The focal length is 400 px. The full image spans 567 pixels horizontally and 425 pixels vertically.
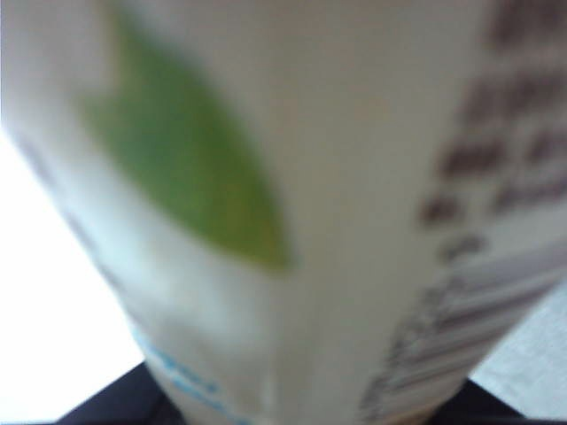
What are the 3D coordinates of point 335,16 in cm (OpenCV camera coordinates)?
(0.4, -1.7, 3.4)

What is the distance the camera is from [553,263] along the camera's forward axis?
0.07 m

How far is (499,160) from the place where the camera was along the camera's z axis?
0.04 m

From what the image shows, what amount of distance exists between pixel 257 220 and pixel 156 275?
0.02m

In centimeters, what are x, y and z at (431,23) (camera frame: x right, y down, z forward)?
(1.2, -1.6, 3.5)

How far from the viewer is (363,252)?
0.04 metres

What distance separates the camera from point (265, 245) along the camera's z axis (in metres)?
0.04

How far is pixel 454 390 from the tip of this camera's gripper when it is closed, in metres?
0.06

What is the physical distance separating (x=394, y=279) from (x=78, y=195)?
1.48 inches

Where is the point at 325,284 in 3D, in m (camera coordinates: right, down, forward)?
(0.004, 0.008, 0.044)

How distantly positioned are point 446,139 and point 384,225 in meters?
0.01

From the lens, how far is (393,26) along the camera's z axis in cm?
3.5

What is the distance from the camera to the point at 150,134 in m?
0.04

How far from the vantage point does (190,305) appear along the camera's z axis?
0.05 meters

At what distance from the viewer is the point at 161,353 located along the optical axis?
5.7 centimetres

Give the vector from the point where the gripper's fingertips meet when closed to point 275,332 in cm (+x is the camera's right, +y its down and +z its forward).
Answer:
(-0.3, -1.6, -7.7)

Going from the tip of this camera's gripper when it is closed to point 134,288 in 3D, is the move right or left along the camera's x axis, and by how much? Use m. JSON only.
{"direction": "left", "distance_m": 0.021}

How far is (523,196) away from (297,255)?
0.03 meters

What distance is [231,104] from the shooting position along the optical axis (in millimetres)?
37

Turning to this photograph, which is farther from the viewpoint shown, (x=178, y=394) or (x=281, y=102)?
(x=178, y=394)

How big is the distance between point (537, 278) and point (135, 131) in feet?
0.19

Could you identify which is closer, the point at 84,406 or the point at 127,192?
the point at 127,192

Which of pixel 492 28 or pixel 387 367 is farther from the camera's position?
pixel 387 367
